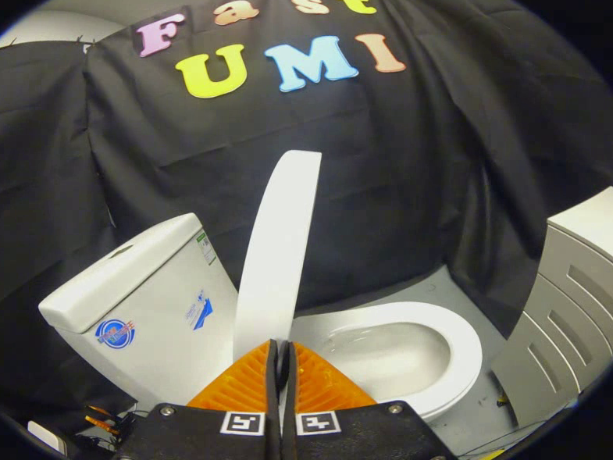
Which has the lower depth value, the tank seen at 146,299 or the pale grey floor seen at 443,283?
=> the tank
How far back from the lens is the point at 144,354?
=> 232 millimeters
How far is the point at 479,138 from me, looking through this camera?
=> 787 millimeters
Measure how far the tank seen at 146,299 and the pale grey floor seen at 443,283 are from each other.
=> 1245 millimeters
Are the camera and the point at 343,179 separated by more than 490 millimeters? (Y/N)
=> Y
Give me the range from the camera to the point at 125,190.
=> 853 millimeters
